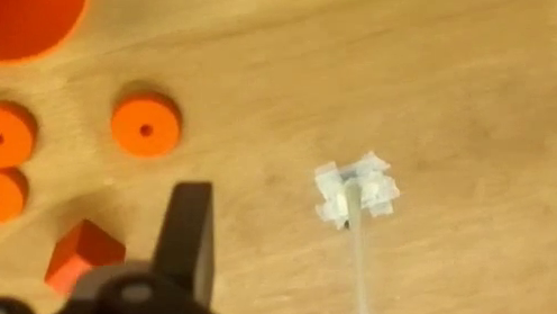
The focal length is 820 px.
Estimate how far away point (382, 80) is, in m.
0.443
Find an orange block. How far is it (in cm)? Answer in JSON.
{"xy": [87, 249], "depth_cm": 45.4}
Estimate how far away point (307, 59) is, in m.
0.435
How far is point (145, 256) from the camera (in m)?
0.487
